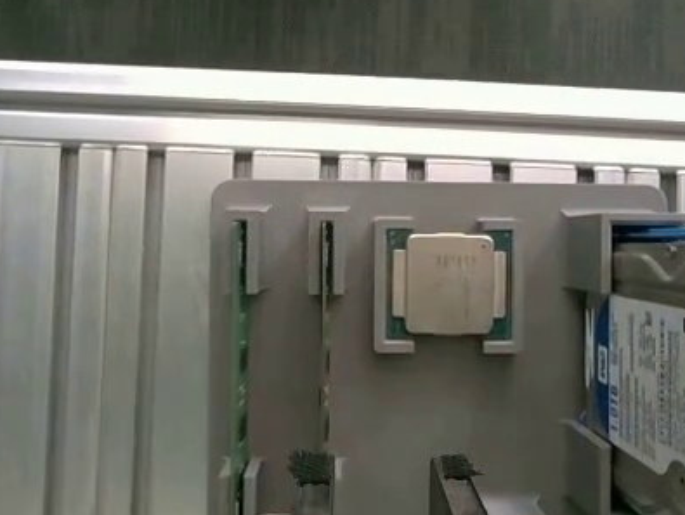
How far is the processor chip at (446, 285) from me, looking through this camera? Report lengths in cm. I'd estimate 29.5 centimeters.
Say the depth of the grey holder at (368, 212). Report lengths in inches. I'd say 12.1 inches.
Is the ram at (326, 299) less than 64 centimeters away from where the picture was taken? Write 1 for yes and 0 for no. 1
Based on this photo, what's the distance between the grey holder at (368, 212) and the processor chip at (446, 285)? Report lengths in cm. 4.8 centimeters or so.
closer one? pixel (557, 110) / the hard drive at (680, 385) The nearer one is the hard drive at (680, 385).
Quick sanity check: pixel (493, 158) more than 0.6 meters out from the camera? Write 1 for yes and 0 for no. 0
